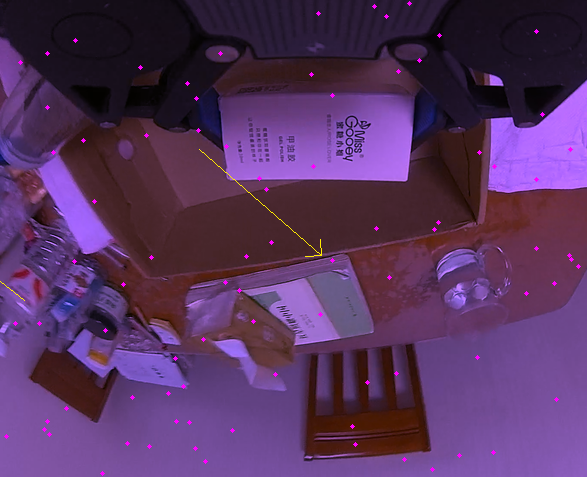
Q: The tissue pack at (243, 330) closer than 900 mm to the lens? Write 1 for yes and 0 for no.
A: 1
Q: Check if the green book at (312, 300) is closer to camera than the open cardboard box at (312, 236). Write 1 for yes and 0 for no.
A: 0
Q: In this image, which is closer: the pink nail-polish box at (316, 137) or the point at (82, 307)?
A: the pink nail-polish box at (316, 137)
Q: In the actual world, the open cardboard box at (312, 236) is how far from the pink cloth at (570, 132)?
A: about 294 mm
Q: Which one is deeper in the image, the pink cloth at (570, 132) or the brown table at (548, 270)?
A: the brown table
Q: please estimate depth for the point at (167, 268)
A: about 270 mm
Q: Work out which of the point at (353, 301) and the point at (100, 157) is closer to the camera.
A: the point at (100, 157)
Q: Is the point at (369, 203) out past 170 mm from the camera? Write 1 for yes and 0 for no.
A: 1
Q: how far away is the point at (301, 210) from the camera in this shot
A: about 272 mm
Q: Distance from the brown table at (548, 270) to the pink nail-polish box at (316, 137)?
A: about 465 mm
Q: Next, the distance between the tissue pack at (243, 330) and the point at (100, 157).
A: about 245 mm
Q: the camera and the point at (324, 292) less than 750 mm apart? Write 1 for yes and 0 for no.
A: 1
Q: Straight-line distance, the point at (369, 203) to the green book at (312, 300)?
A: about 194 mm
